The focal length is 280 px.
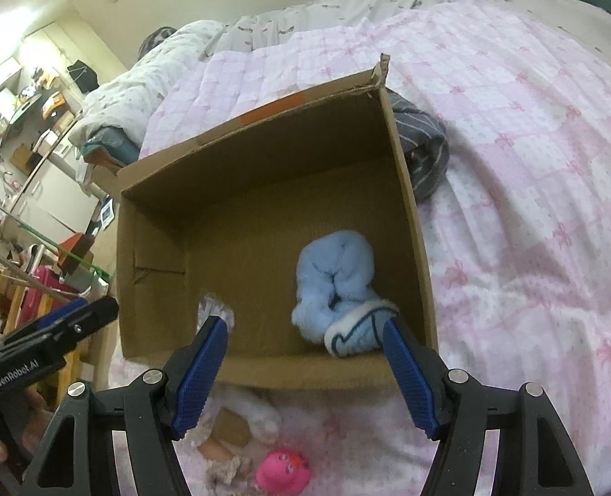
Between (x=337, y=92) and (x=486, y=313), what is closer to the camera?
(x=486, y=313)

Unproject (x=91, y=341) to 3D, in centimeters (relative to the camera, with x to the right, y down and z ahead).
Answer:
(-130.9, 56.9, 126.4)

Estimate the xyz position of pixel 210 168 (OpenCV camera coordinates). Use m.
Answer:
(-0.090, -0.075, 0.246)

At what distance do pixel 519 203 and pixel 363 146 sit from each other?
0.542ft

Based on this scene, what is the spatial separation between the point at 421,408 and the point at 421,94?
16.44 inches

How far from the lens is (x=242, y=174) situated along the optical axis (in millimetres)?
267

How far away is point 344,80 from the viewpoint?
1.023 feet

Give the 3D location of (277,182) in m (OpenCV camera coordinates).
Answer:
(-0.030, -0.070, 0.296)

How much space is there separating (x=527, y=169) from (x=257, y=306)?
32.8 centimetres

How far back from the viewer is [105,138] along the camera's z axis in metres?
0.469

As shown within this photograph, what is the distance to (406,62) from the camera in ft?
1.361

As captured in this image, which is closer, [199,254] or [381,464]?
[381,464]

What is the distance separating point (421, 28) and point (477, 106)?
0.404 m

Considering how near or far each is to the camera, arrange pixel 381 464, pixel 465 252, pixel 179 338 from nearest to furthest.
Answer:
pixel 381 464, pixel 465 252, pixel 179 338

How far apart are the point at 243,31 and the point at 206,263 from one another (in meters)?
0.956

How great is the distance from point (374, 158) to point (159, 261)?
0.266m

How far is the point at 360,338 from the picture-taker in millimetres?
198

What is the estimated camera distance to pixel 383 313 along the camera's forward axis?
202 mm

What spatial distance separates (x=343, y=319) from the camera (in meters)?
0.208

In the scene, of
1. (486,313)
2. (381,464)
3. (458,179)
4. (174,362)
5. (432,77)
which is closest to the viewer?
(174,362)

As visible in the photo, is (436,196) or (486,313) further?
(436,196)

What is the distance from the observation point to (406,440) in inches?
6.57

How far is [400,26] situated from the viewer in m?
0.526
